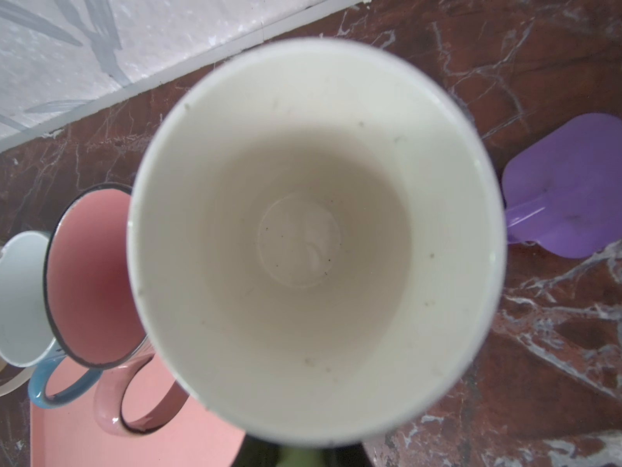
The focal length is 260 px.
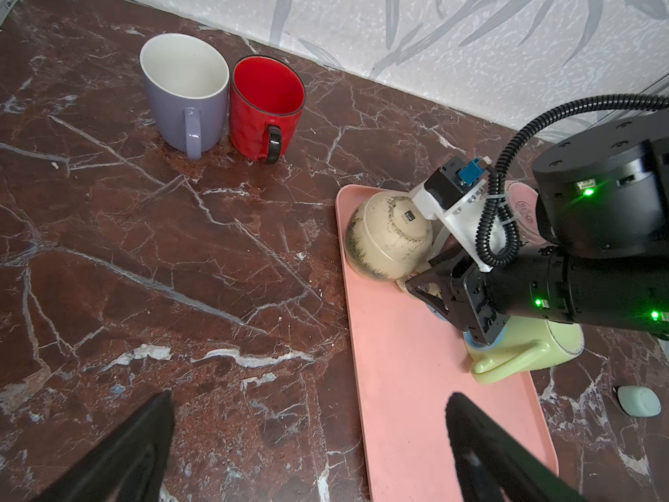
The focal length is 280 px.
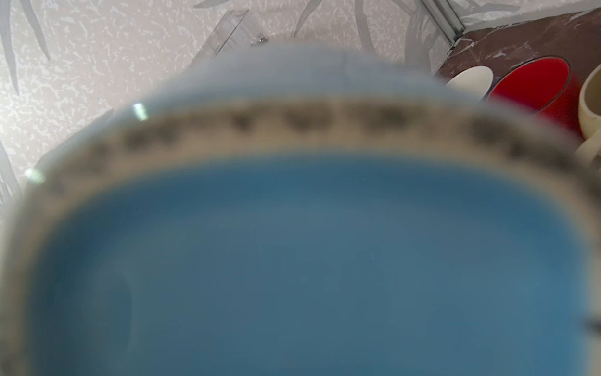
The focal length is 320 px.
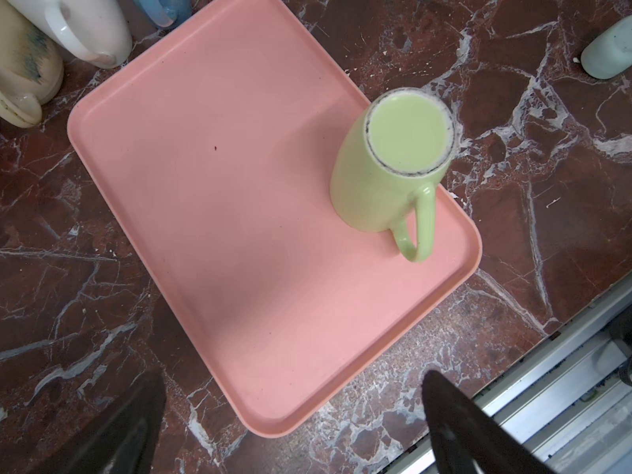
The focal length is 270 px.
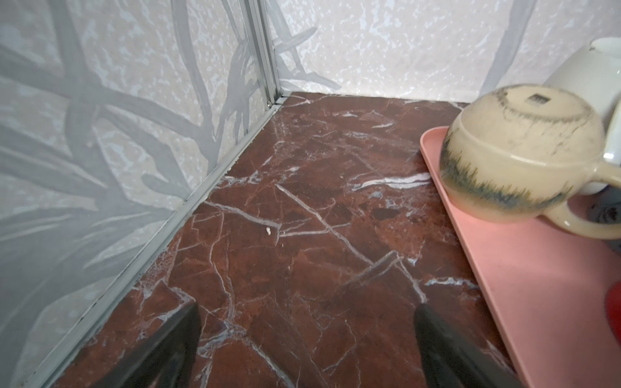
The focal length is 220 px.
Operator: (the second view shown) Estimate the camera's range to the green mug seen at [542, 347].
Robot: ~32.5 centimeters.
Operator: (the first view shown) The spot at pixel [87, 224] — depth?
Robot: ~14.1 centimeters.
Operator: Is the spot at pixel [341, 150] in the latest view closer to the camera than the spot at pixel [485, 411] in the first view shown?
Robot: Nope.
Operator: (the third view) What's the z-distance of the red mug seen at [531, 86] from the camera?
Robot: ~43.3 centimeters.
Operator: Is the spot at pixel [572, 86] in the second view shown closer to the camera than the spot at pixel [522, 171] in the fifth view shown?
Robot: Nope.
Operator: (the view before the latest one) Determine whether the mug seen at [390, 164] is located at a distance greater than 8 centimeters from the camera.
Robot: Yep.
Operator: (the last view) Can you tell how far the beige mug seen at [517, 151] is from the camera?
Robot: ~15.3 centimeters.
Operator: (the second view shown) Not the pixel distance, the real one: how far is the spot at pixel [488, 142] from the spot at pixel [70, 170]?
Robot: ~72.2 centimeters.
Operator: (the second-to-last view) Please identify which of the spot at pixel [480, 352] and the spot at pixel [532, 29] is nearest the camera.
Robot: The spot at pixel [480, 352].
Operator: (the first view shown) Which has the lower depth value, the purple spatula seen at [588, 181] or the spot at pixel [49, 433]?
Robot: The purple spatula seen at [588, 181].
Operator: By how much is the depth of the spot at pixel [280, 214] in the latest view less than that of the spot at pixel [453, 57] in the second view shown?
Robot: 33.5 centimeters.
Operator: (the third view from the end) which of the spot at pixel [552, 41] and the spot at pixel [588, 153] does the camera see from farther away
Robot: The spot at pixel [552, 41].
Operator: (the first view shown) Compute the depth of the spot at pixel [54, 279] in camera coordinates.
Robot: ~13.9 centimeters.
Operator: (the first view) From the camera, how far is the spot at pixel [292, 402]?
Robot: ~6.4 centimeters.
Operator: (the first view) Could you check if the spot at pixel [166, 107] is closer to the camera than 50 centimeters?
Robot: Yep.
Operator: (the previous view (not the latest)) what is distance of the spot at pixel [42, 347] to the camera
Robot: ~24.6 centimeters.
